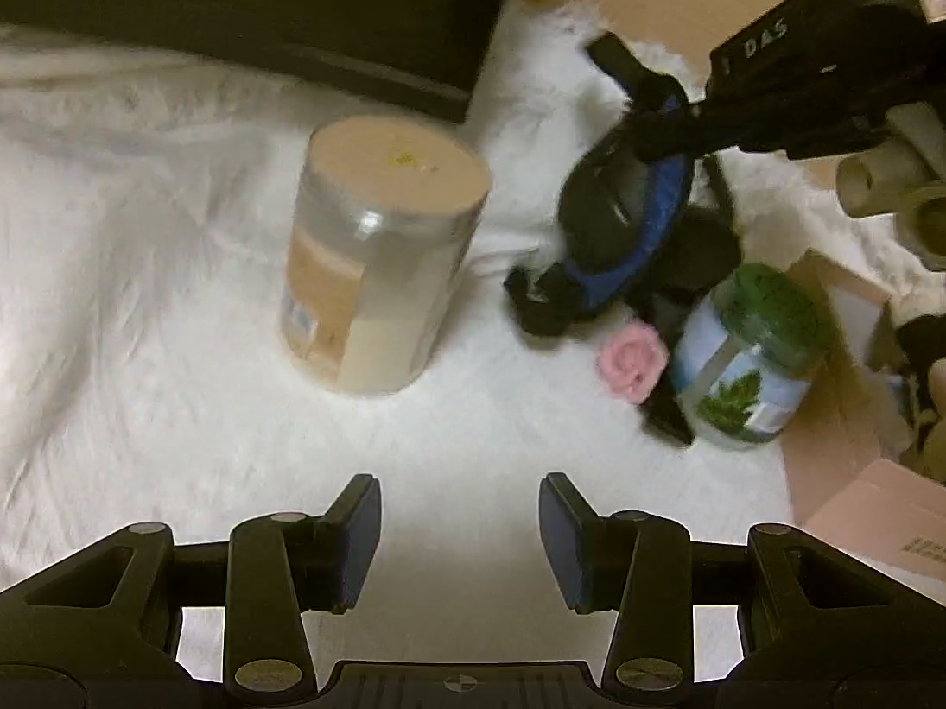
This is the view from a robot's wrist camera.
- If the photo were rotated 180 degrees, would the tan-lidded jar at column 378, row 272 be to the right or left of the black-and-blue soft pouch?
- Right.
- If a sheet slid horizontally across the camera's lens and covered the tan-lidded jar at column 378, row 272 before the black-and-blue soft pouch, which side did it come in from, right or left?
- Left.
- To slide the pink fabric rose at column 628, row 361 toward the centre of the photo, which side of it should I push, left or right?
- Right.
